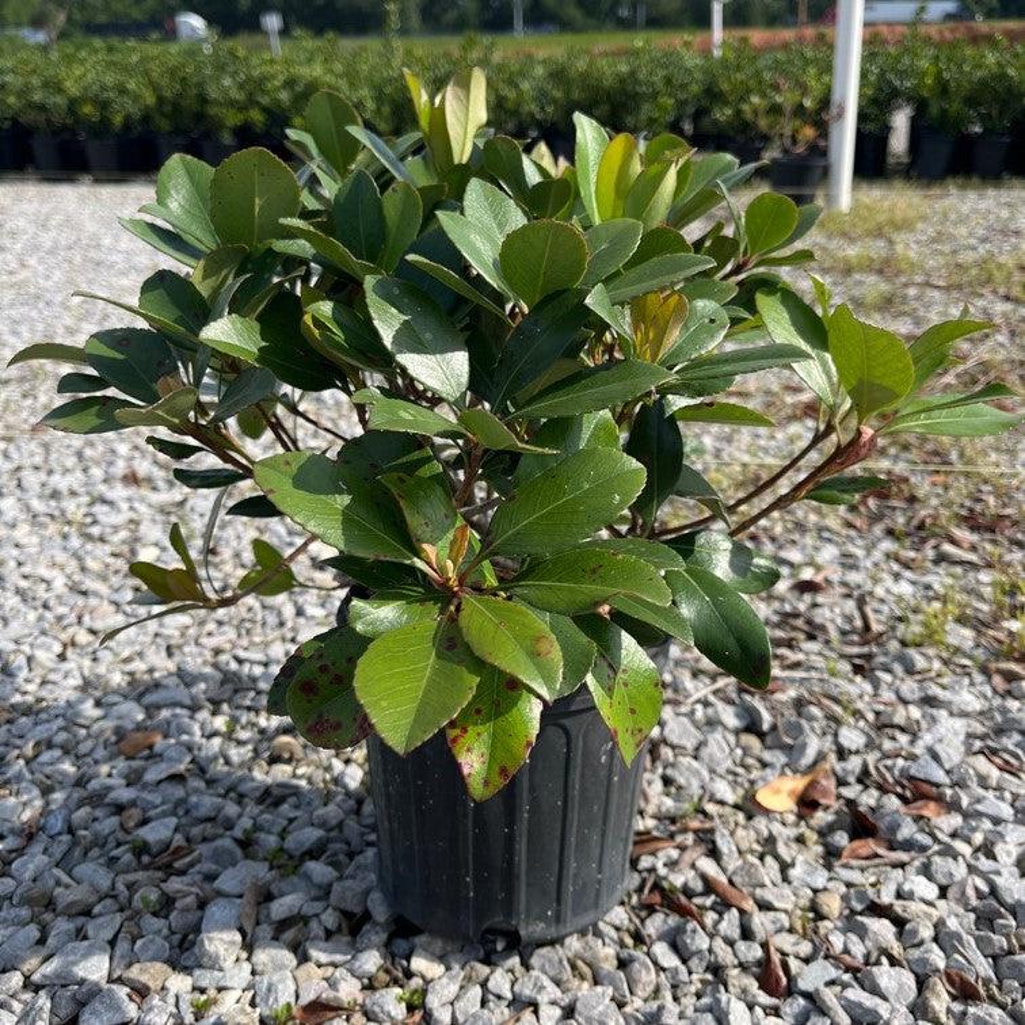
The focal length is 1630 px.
the glossy dark green leaf at pixel (x=724, y=627) est. width: 3.8 cm.
length of the leaf with brown spots at pixel (x=622, y=685): 7.6 cm.
object length the green leaf at pixel (x=587, y=580): 7.7 cm.
the leaf with brown spots at pixel (x=622, y=685) depth: 88.5 cm.
camera depth of the glossy dark green leaf at pixel (x=724, y=627): 91.6 cm.
the potted plant at pixel (x=490, y=456) width (real): 47.3 cm.
